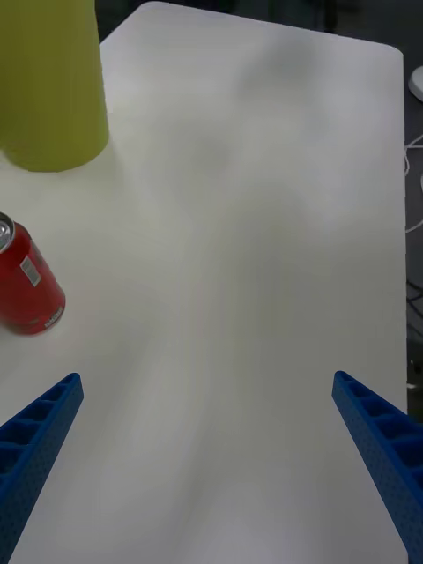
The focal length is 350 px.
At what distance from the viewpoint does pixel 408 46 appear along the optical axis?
253.5 cm

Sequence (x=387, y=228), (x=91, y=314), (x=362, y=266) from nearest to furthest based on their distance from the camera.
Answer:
(x=91, y=314), (x=362, y=266), (x=387, y=228)

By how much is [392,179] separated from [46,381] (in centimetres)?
53.0

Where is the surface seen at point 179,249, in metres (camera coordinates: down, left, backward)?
(-0.042, 0.037, -0.421)

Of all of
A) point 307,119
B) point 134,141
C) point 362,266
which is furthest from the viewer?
point 307,119

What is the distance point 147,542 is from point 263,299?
246 millimetres

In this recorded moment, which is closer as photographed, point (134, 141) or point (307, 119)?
point (134, 141)

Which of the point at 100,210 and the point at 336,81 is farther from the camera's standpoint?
the point at 336,81

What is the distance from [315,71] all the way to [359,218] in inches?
15.37

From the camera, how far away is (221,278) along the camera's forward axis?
0.401 m

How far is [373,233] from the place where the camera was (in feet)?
1.485

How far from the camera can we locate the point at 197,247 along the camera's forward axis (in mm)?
425

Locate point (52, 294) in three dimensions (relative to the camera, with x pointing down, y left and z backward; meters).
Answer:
(0.010, 0.151, -0.331)

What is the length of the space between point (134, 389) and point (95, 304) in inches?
4.10

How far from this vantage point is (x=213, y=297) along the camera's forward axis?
38.6 cm

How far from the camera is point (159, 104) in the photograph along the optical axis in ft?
1.927

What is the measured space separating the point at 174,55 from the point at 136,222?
1.475ft

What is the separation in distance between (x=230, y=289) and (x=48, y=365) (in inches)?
8.01

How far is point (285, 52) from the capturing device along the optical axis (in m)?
0.716

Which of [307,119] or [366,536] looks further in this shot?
[307,119]

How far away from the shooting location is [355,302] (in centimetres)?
39.3

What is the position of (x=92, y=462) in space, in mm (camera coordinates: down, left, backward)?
(152, 101, -292)

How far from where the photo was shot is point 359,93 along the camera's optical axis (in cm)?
64.1
